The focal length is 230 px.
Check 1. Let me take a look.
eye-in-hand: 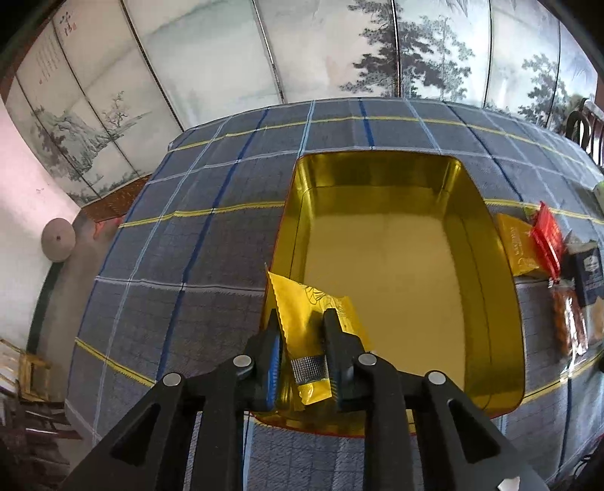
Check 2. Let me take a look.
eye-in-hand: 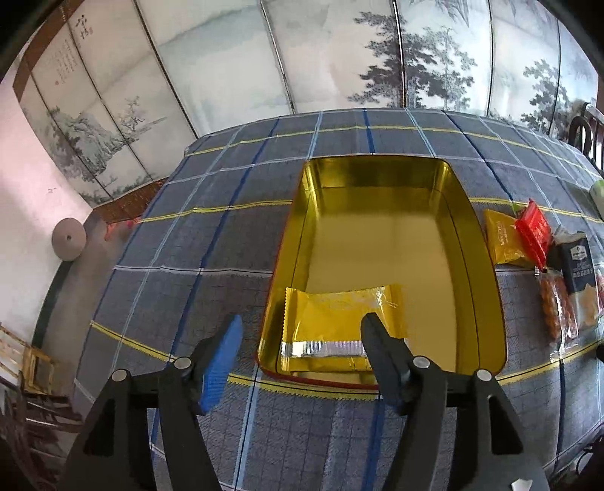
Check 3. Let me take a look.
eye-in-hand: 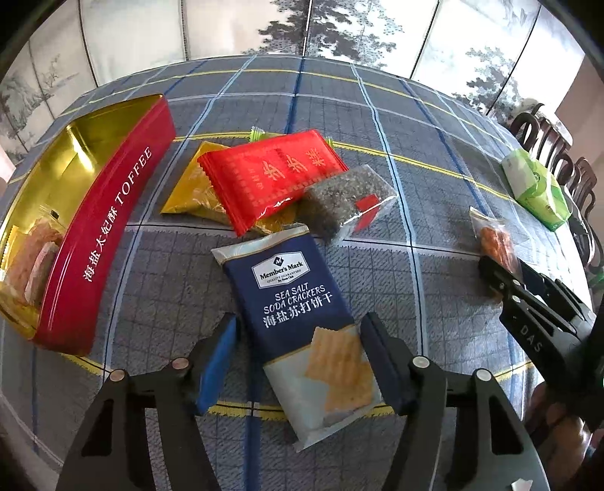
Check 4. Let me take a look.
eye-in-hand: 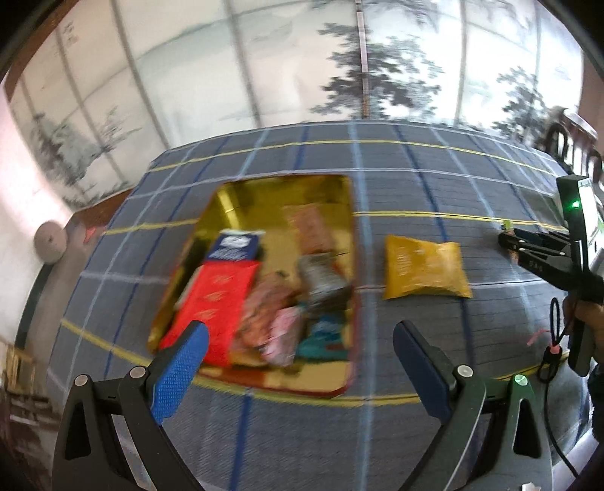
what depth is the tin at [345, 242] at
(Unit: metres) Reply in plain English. 0.266 m, roughly.
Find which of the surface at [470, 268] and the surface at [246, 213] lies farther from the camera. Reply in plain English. The surface at [246, 213] is the more distant one.
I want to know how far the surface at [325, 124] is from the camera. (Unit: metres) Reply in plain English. Approximately 0.492 m.
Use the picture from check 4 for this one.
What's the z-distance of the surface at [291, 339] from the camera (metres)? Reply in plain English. Its depth is about 0.176 m.
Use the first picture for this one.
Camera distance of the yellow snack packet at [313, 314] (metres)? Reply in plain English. Around 0.111 m.
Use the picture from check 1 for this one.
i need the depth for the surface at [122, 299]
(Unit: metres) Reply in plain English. Roughly 0.235 m.
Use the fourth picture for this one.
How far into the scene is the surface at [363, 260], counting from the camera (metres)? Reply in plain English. About 0.249 m.
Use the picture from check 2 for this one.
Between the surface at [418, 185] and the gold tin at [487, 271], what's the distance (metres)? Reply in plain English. ~0.154 m
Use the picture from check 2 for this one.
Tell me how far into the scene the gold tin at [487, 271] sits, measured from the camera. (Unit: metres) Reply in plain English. About 0.144 m.
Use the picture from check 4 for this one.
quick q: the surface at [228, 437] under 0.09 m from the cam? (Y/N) N
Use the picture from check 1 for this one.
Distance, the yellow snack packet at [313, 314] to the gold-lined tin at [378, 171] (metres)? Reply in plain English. ~0.184 m
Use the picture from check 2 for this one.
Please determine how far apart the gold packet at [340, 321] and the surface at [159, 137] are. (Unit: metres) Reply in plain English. About 1.315 m, straight-line.
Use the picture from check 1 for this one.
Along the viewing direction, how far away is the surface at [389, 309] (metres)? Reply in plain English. That's 0.175 m.
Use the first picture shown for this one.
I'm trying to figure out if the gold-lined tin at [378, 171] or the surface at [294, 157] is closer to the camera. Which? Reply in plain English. The gold-lined tin at [378, 171] is nearer.
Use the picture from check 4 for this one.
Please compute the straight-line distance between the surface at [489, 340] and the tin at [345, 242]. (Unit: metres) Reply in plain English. About 0.197 m, straight-line.
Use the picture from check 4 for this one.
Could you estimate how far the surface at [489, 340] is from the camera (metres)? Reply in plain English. 0.166 m, roughly.
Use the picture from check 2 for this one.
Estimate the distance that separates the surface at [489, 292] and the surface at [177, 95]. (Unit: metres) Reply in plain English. Estimated: 1.239 m.
